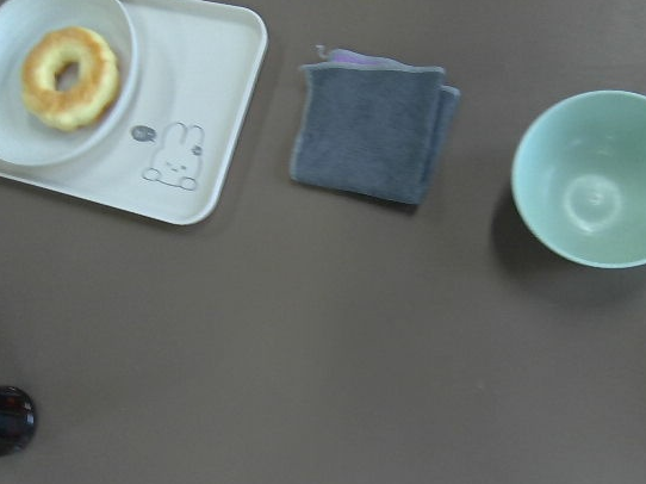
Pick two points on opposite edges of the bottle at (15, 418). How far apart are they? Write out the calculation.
Real size ≈ 5.8 cm
Endpoints: (15, 388), (15, 452)
Size in the image = 452 − 388 = 64 px
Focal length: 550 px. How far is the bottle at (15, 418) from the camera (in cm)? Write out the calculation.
Distance from the camera = focal length × real size / size in the image = 550 × 5.8 / 64 = 49.8 cm
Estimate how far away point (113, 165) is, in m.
0.542
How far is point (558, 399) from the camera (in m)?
0.430
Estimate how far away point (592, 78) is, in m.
0.468
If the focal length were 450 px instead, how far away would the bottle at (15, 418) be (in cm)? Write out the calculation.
Distance from the camera = focal length × real size / size in the image = 450 × 5.8 / 64 = 40.8 cm
